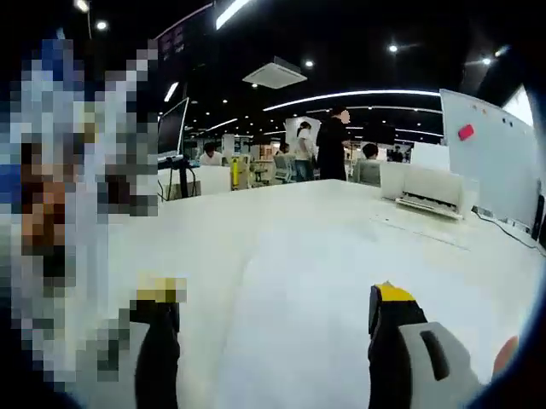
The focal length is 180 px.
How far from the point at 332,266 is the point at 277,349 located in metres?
0.134

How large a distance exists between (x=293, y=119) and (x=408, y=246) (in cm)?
592.3

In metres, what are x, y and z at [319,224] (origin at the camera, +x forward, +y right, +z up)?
(0.353, 0.092, -0.036)

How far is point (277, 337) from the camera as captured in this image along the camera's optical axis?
11.3 centimetres

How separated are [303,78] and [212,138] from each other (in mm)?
3370

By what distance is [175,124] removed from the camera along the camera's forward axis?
24.46 inches

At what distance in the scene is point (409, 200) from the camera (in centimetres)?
51.5

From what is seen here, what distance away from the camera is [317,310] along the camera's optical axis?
14.1 cm

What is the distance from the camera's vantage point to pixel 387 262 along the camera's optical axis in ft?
0.679

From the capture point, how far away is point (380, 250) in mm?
239

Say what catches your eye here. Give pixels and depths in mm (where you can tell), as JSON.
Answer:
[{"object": "whiteboard", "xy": [486, 145]}, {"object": "monitor", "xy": [172, 128], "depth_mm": 635}, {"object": "white printer", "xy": [431, 189]}, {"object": "white table", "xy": [213, 254], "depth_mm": 234}]

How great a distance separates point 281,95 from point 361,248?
16.196ft

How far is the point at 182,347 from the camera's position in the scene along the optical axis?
92 millimetres

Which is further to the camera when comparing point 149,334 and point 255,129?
point 255,129

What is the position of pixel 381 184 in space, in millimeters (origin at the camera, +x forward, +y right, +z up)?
(602, 418, 87)

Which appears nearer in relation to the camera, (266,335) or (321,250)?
(266,335)

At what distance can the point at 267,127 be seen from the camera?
5316 mm

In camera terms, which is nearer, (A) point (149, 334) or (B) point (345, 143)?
(A) point (149, 334)
